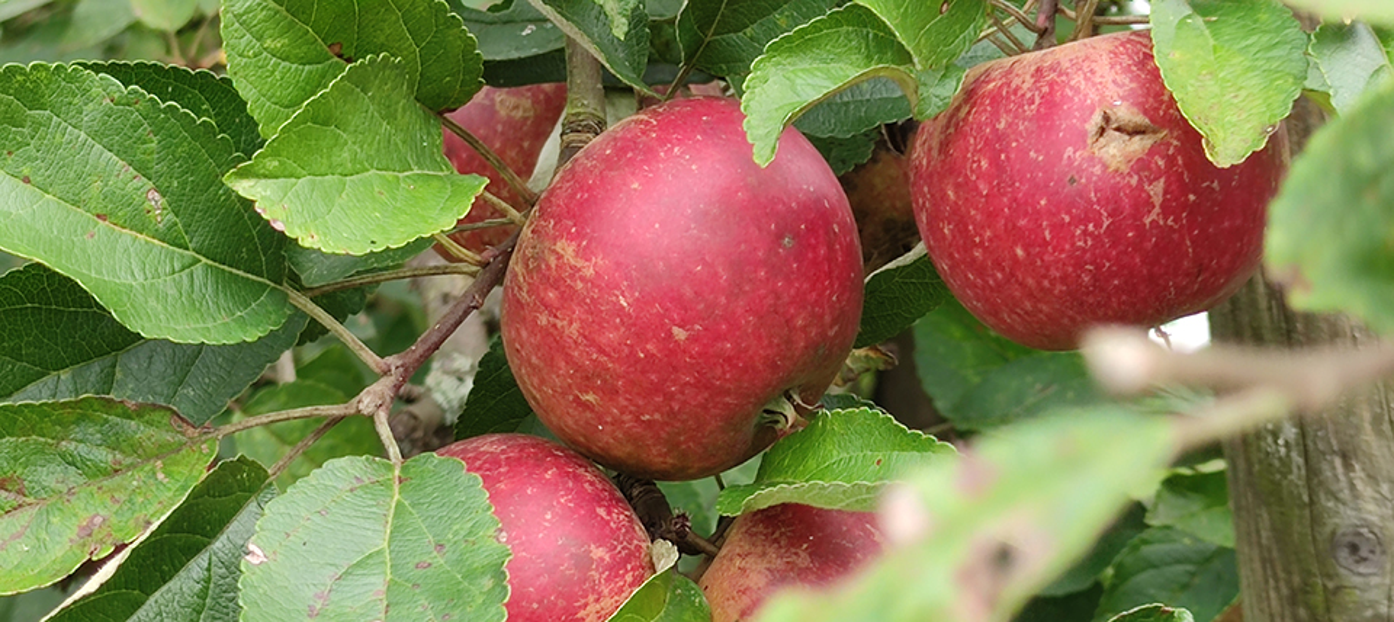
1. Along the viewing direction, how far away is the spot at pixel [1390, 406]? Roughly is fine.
About 17 inches.
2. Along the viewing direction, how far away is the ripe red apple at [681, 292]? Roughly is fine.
About 14 inches.
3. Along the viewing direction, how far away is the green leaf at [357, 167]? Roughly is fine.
About 14 inches.
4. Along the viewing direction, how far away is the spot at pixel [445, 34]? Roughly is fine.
About 15 inches.
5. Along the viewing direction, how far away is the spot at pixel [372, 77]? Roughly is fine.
About 14 inches.
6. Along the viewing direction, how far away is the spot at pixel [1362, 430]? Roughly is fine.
About 17 inches.
